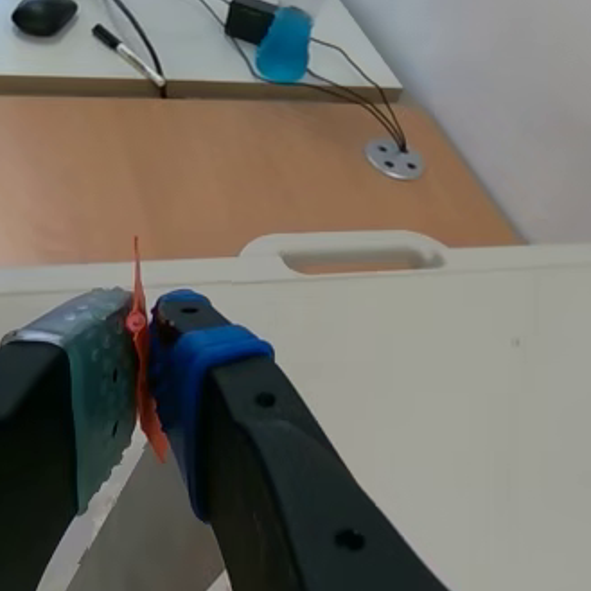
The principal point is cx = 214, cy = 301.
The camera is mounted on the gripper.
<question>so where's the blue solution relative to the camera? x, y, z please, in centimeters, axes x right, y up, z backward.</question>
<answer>[8.9, 31.8, -88.3]</answer>
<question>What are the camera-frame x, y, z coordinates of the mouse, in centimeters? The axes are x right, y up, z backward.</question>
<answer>[-20.9, 35.0, -85.0]</answer>
